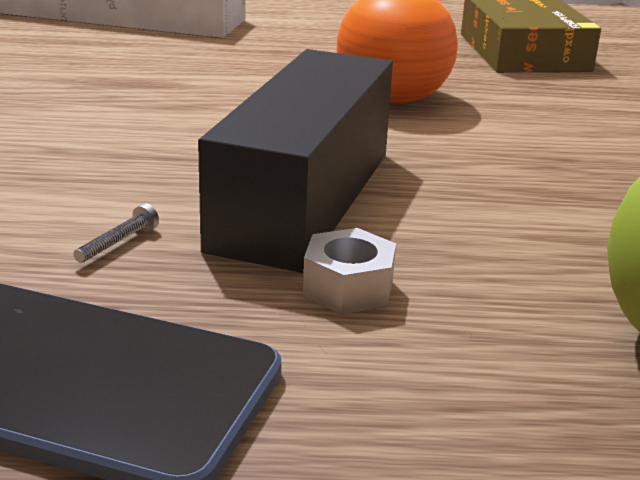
Along the camera's viewing axis, the block at pixel (293, 158) is 0.35 meters out.
The distance separating the nut at pixel (346, 279) and the bolt at pixel (138, 222) is roughly 0.10 meters.
The distance from the camera to the nut at pixel (346, 279) is 0.34 meters.
